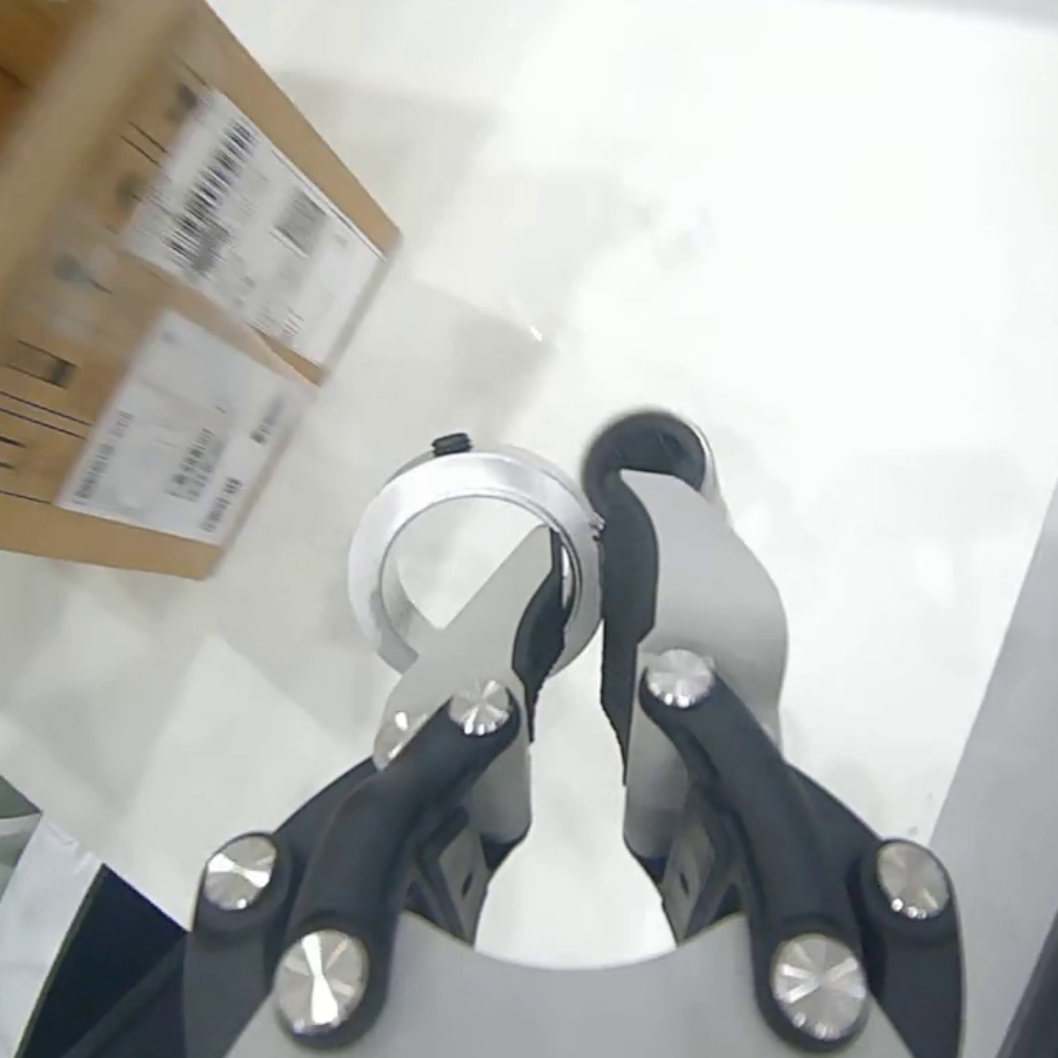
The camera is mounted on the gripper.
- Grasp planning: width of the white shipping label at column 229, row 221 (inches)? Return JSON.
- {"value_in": 2.9}
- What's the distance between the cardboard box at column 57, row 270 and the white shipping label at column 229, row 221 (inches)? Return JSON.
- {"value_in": 2.9}
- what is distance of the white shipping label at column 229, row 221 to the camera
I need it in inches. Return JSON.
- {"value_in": 11.2}
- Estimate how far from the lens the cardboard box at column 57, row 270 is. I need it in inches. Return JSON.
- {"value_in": 9.3}
